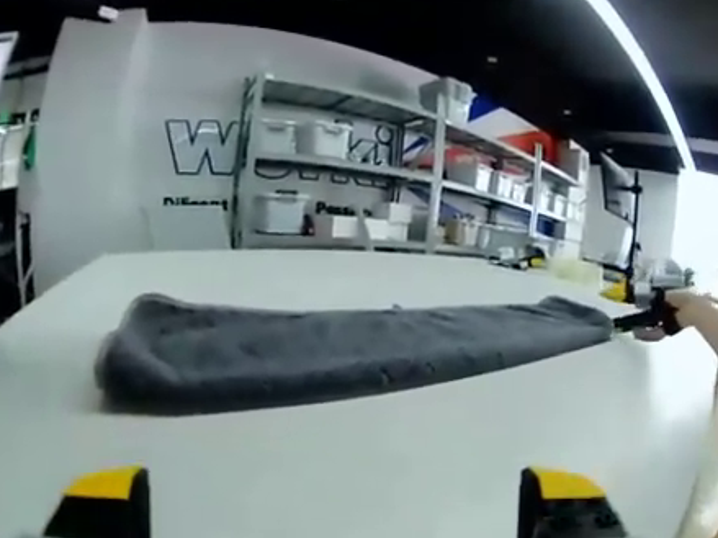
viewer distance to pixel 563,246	14.9 feet.
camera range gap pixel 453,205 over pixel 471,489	11.9 feet.
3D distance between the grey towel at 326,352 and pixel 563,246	17.4 feet.
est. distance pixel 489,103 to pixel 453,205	6.0 feet.
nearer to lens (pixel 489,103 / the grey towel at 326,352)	The grey towel at 326,352.
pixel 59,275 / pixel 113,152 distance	3.6 feet.
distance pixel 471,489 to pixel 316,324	0.7 feet.
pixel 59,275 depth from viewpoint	6.4 feet.
